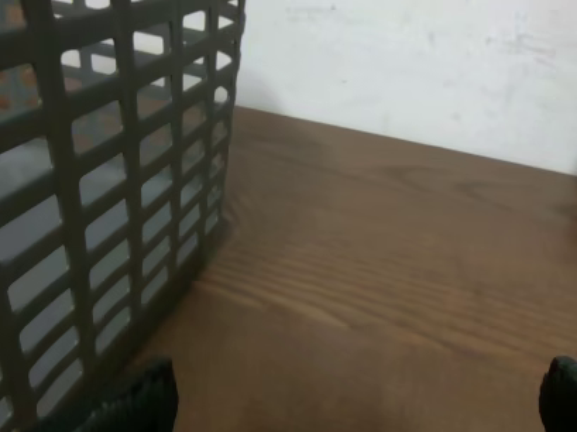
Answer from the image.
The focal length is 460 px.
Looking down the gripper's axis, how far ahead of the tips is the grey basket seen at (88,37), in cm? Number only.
8.7
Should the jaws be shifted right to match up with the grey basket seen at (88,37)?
nope
